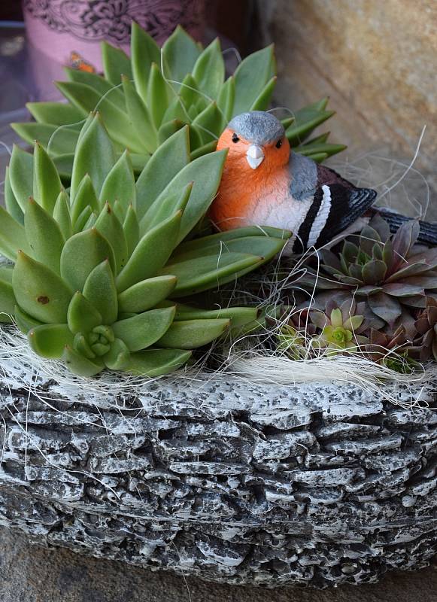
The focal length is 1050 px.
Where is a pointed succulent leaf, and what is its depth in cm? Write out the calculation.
Position in the image: (229, 236)
Endpoints: (175, 250), (288, 230)
Apparent size = √((288 − 175)² + (250 − 230)²) = 115 px
Real size ≈ 4.8 cm
Distance = focal length × real size / apparent size = 1050 × 4.8 / 115 = 43.8 cm
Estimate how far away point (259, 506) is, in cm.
41.5
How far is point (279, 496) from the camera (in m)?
0.410
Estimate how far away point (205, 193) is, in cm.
42.6
